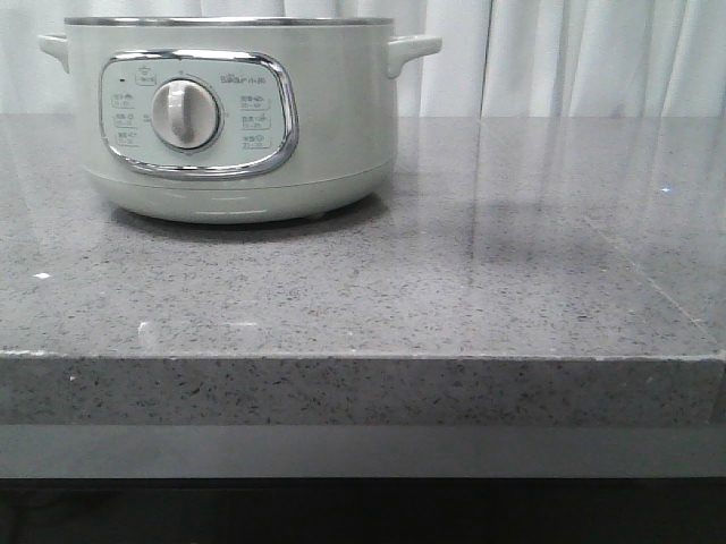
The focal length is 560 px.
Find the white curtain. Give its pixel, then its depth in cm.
(492, 58), 80.2 cm
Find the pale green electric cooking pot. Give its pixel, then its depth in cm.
(212, 120), 32.5 cm
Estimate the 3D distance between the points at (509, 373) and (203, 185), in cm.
21.6
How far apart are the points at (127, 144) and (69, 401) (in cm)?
16.2
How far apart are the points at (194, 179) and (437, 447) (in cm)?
21.6
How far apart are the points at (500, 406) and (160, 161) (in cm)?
24.0
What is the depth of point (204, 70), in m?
0.320
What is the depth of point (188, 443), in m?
0.293
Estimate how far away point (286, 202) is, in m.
0.363
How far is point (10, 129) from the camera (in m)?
0.852
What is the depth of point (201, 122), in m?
0.325
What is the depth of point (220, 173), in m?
0.348
